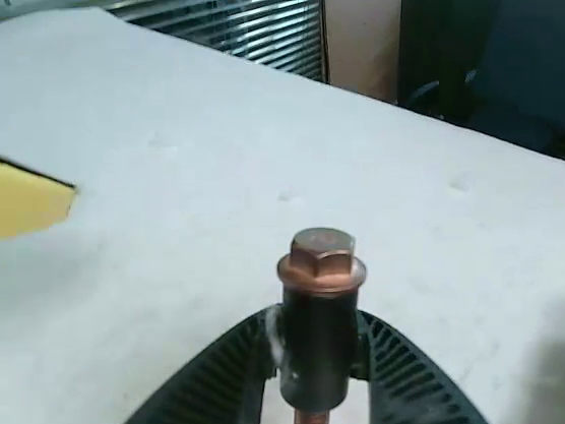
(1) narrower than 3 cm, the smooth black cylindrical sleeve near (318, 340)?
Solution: Yes.
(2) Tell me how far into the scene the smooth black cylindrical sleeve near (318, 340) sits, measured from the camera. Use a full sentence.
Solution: The camera is separated from the smooth black cylindrical sleeve near (318, 340) by 11.5 cm.
